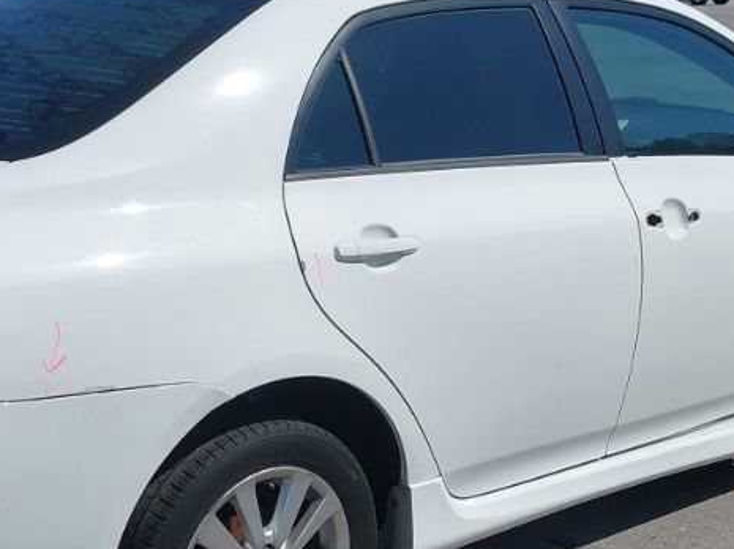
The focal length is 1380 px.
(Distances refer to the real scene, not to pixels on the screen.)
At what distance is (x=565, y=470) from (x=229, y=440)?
1242 mm

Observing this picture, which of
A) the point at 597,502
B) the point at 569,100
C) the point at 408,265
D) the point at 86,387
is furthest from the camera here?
the point at 597,502

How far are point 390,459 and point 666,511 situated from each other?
61.9 inches

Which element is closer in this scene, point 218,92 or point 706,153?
point 218,92

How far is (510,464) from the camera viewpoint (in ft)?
12.0

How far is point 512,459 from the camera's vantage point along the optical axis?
143 inches

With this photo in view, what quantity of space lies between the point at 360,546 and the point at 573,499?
0.80 m

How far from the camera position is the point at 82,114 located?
3012 mm

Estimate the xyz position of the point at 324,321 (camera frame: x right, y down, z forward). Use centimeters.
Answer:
(-10, 10, 308)

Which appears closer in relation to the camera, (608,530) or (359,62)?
(359,62)

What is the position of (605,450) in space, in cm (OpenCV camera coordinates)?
(67, 50, 393)

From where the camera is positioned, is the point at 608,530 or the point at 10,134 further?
the point at 608,530

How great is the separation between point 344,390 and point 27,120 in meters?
0.95

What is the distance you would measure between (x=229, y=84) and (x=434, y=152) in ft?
2.00

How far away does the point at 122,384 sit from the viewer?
273cm

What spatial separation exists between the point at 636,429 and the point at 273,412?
4.33 feet

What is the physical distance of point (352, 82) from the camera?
132 inches

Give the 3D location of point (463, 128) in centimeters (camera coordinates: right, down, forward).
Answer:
(25, -38, 357)

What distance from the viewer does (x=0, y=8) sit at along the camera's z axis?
3.83 m

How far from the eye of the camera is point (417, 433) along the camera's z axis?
11.0ft

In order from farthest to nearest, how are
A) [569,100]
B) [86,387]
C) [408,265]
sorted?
[569,100], [408,265], [86,387]

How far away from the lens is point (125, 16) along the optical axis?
3.51 meters

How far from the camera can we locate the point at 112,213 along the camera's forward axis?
9.22 ft
